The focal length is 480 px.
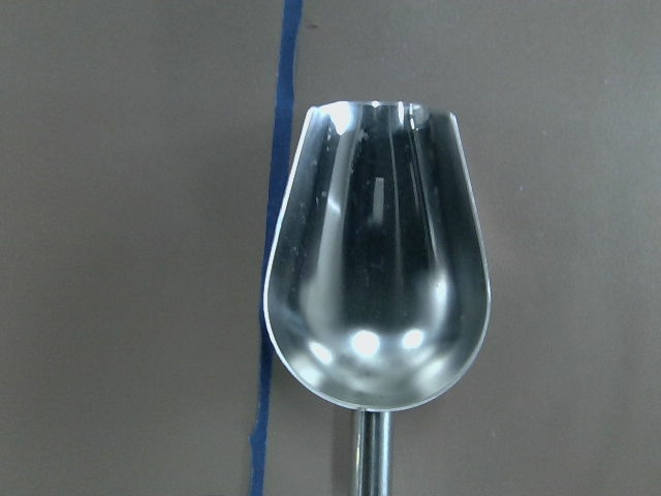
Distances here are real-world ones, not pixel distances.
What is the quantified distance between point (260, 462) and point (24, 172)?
7.96 inches

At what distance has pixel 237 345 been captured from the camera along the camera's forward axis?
0.836 feet

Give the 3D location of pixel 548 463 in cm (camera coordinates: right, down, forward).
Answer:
(11.4, 11.4, 24.9)

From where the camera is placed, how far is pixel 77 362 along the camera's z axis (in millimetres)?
259

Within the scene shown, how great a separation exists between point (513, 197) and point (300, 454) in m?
0.17

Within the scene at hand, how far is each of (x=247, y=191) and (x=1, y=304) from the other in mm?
148

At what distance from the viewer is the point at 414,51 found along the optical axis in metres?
0.25

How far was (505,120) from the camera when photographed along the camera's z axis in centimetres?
24.7

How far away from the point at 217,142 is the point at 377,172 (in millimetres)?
87

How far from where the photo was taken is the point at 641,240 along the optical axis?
0.806 ft

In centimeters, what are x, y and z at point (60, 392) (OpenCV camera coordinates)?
(-14.8, 7.9, 25.9)

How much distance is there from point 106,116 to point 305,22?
117 mm

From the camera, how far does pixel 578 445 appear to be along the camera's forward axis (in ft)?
0.81

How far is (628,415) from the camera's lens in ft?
0.81

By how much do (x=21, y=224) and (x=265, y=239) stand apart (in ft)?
0.44

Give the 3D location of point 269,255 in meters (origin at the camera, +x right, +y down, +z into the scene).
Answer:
(-0.033, 0.005, 0.252)

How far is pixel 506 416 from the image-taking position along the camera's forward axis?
0.25 meters

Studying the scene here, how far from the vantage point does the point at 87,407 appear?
0.26 meters
